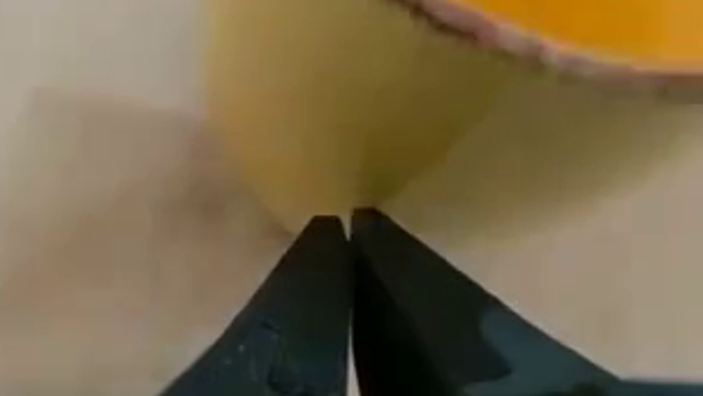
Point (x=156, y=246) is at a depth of 16.1cm.
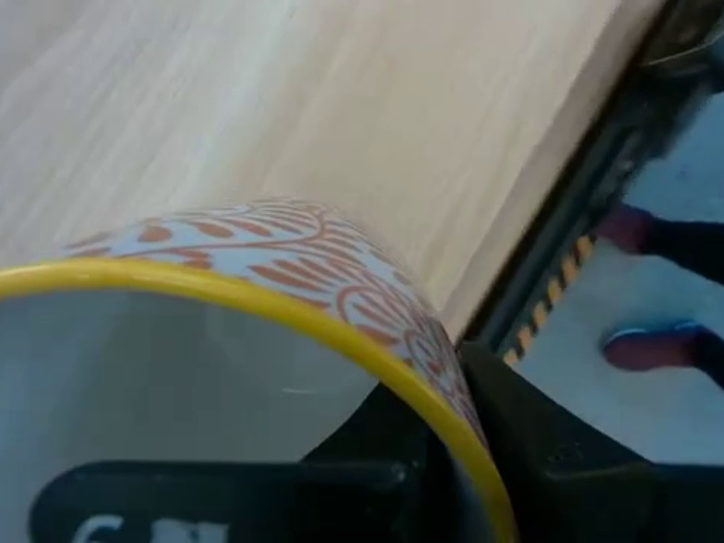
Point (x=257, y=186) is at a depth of 20.6cm.
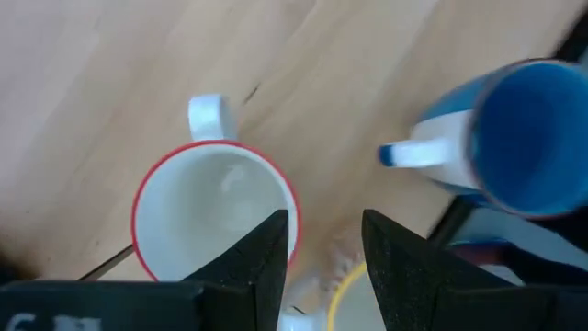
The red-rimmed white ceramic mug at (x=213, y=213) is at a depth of 25.5cm.
